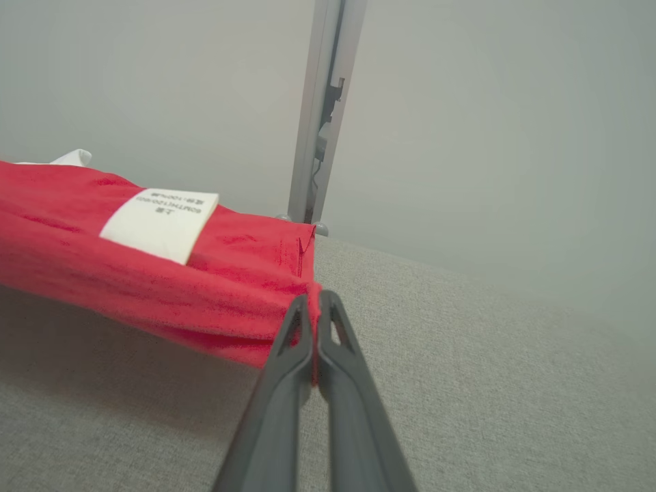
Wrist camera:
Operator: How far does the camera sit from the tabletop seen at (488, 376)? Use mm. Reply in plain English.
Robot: Looking through the camera, the tabletop seen at (488, 376) is about 242 millimetres away.
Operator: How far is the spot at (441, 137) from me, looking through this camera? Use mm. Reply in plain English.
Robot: The estimated depth of the spot at (441, 137) from the camera is 564 millimetres.
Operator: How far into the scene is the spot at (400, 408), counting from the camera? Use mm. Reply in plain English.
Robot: In camera coordinates, the spot at (400, 408) has a depth of 198 millimetres.
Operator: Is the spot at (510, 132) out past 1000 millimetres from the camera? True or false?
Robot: false
